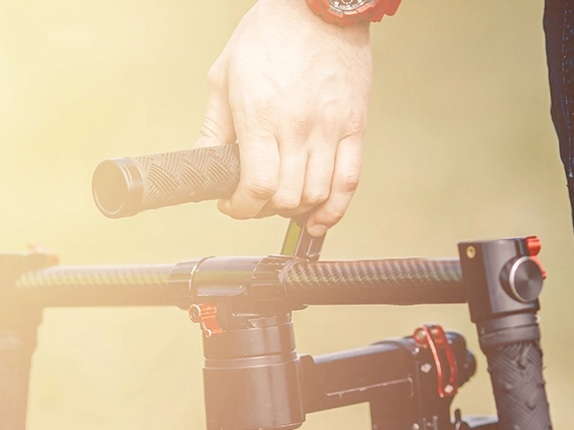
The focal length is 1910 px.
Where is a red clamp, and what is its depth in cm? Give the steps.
Pixel: (440, 357)
Edge pixels: (428, 325), (453, 395)
Apparent span = sqrt((453 - 428)^2 + (395 - 325)^2) = 74 px
Actual span ≈ 4.7 cm
Distance from the camera = focal length * actual span / apparent span = 1910 * 4.7 / 74 = 121.3 cm
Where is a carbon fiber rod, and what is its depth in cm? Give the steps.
Pixel: (248, 277)
Edge pixels: (15, 286), (460, 280)
Apparent span = sqrt((460 - 15)^2 + (286 - 280)^2) = 445 px
Actual span ≈ 25.3 cm
Distance from the camera = focal length * actual span / apparent span = 1910 * 25.3 / 445 = 108.6 cm
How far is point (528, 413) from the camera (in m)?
0.995
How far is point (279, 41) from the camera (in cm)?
99.2
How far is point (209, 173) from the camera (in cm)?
101.8
